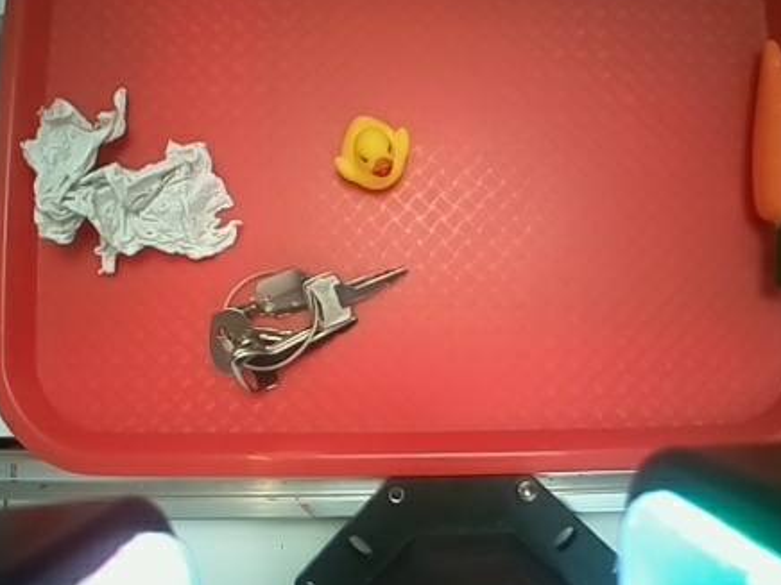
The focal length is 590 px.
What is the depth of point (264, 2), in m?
0.291
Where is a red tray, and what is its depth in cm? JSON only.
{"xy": [588, 392], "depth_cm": 28.5}
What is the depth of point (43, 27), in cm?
28.5
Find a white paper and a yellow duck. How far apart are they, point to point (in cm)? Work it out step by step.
White paper: pixel (122, 188), depth ≈ 26.0 cm
Yellow duck: pixel (373, 152), depth ≈ 26.7 cm
Difference in the image plane ≈ 11.4 cm
Depth difference = 26.7 − 26.0 = 0.7 cm
Distance = √(difference in the image plane² + depth difference²) = √(11.4² + 0.7²) = 11.4 cm
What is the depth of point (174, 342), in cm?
28.0
